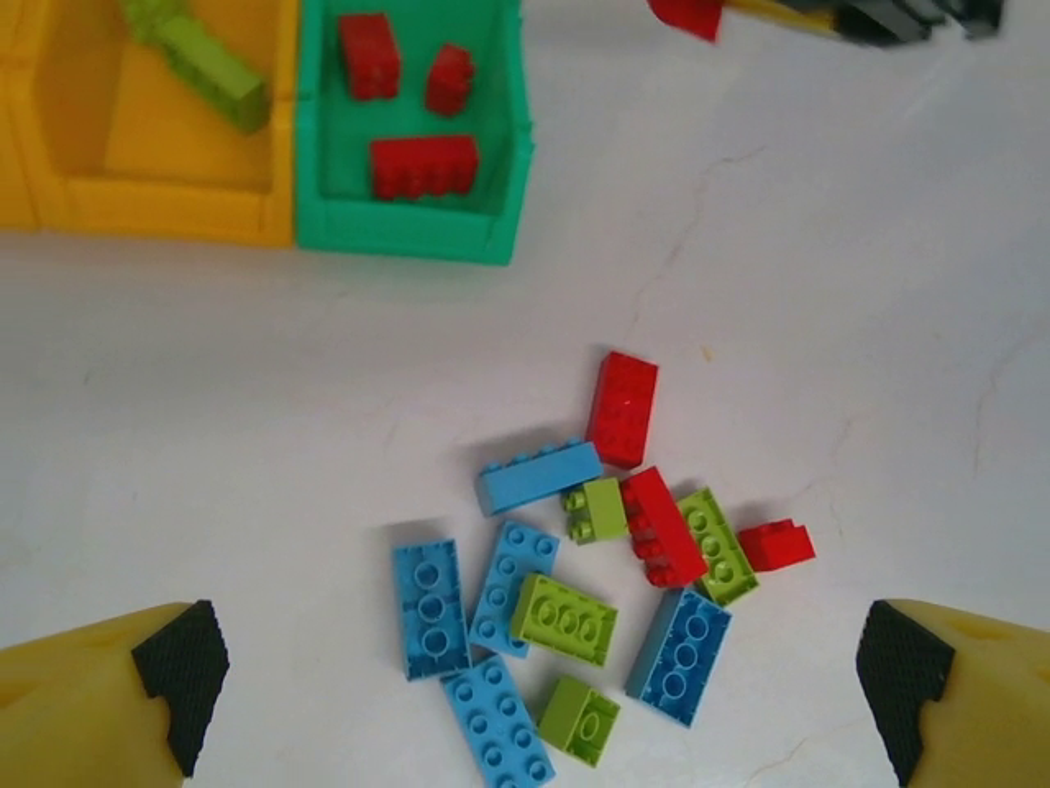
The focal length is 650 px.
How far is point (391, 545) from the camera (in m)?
0.342
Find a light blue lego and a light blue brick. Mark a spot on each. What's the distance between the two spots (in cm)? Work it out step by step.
Light blue lego: at (424, 567), depth ~ 32.7 cm
Light blue brick: at (537, 476), depth ~ 34.0 cm
Gap across the image ~ 7.2 cm
Depth gap = 34.0 - 32.7 = 1.3 cm
Total distance = sqrt(gap across the image**2 + depth gap**2) = sqrt(7.2**2 + 1.3**2) = 7.3 cm
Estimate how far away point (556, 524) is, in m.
0.366
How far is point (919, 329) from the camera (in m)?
0.477
